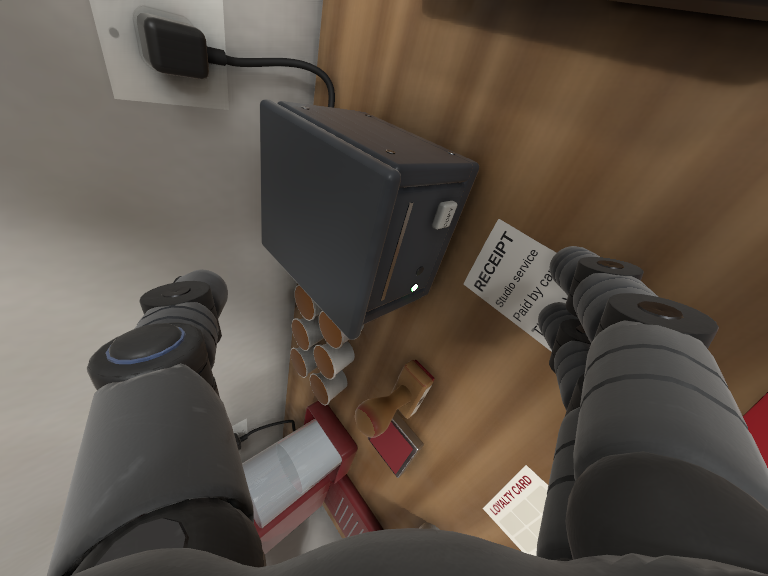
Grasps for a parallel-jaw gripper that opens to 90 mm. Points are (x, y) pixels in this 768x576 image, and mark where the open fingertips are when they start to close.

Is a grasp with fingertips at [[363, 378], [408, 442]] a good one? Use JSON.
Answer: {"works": true}

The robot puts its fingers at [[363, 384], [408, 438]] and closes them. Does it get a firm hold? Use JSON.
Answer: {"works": true}

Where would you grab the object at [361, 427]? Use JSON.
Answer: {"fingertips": [[367, 389], [404, 432]]}

